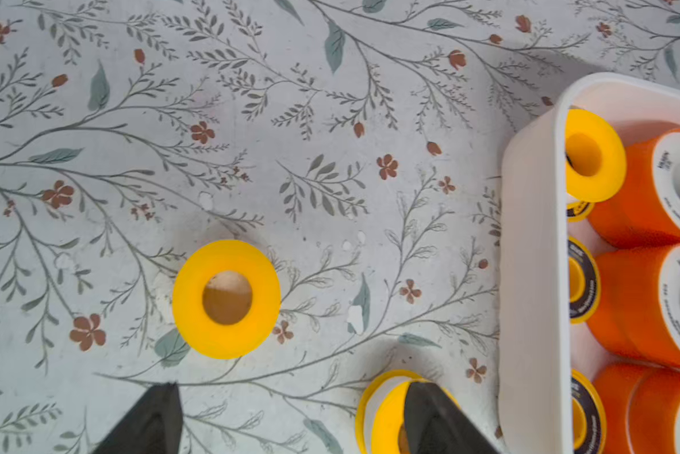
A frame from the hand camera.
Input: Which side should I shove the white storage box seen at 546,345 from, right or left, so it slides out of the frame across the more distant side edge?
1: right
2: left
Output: 1
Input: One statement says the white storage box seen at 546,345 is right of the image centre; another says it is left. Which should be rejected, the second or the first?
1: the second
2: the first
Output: 1
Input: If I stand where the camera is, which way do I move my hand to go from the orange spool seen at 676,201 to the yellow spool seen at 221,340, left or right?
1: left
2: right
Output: 1
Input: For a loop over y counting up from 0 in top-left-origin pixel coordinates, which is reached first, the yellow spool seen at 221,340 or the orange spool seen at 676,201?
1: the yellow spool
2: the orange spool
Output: 2
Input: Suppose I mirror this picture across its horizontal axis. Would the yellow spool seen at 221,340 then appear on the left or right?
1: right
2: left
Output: 2
